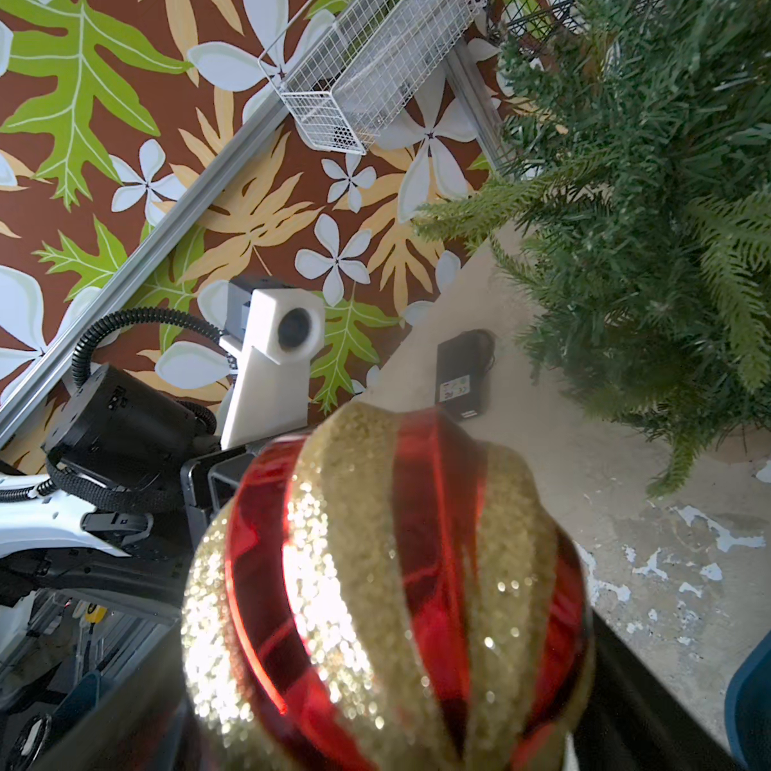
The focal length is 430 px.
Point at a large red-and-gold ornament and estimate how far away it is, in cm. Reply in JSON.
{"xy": [386, 614], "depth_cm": 5.9}
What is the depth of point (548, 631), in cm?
6.3
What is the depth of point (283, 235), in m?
0.71
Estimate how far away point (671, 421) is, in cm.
25.4
